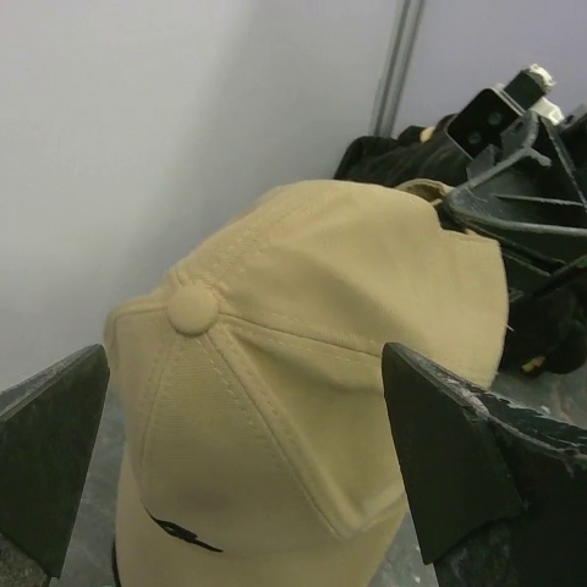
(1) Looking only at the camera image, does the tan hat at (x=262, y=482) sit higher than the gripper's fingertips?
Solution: No.
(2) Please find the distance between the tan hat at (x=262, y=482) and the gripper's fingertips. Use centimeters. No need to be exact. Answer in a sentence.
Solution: From the fingertips, the distance to the tan hat at (x=262, y=482) comes to 5 centimetres.
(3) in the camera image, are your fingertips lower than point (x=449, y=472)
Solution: No.
